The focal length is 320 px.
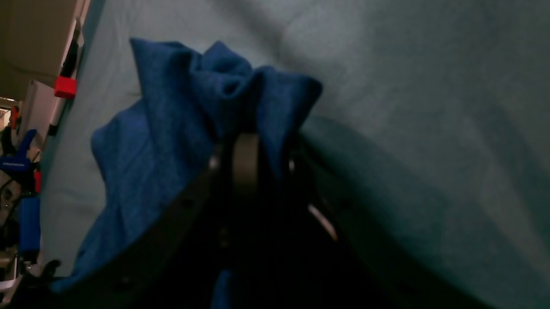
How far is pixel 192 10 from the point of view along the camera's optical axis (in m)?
0.264

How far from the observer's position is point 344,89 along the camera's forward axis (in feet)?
0.487

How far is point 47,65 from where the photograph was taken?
691 mm

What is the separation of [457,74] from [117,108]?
1.160ft

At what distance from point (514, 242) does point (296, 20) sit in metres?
0.142

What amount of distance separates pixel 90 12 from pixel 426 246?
0.605 metres

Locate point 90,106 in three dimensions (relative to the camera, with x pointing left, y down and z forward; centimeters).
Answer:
(26.7, -6.9, 46.0)

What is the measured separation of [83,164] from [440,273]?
48.8 cm

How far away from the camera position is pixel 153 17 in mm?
322

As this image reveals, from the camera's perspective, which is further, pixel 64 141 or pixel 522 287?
pixel 64 141

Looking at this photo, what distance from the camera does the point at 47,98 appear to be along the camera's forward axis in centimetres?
68.6

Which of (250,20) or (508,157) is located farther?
(250,20)

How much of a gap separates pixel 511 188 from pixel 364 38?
0.084 metres

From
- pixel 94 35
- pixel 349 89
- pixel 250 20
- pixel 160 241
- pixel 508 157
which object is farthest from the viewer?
pixel 94 35

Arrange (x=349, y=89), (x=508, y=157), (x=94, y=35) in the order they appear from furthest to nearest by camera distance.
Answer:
(x=94, y=35) → (x=349, y=89) → (x=508, y=157)

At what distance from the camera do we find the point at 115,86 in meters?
0.385

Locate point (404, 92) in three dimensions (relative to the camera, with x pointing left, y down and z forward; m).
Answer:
(-0.051, -0.024, 0.128)

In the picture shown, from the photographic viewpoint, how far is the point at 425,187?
116mm

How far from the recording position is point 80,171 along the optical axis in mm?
467

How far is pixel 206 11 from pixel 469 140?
0.210 meters

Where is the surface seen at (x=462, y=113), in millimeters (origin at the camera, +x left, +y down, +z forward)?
(-64, -14, 112)

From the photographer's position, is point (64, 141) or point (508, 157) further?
point (64, 141)

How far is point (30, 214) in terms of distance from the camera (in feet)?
2.270
